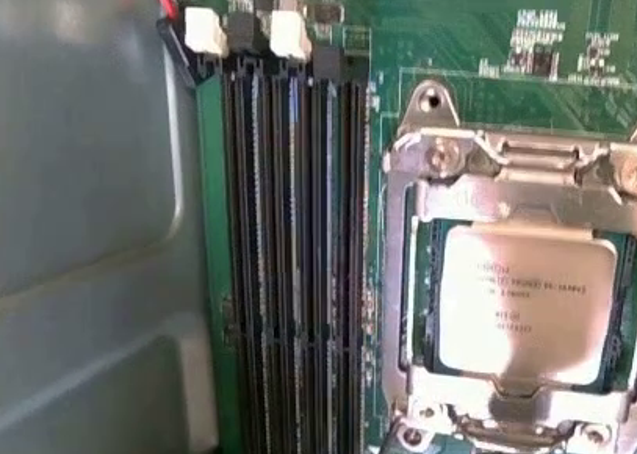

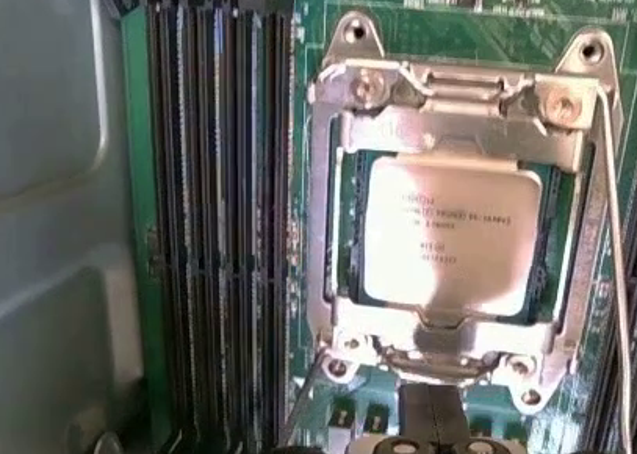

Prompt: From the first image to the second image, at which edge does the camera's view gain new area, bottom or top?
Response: Bottom

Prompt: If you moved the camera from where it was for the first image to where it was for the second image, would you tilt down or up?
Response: Down

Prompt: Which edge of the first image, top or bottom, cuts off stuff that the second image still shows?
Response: Bottom

